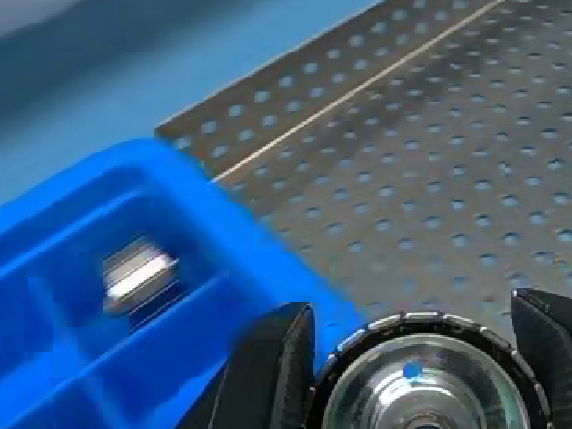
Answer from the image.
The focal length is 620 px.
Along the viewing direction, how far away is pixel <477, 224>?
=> around 269 mm
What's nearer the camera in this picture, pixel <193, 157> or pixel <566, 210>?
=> pixel <566, 210>
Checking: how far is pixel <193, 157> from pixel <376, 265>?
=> around 118 mm
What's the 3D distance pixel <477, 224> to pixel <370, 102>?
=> around 108 mm
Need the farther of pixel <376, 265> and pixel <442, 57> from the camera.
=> pixel <442, 57>
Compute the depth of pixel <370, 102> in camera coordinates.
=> around 345 mm
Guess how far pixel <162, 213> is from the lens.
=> around 250 mm
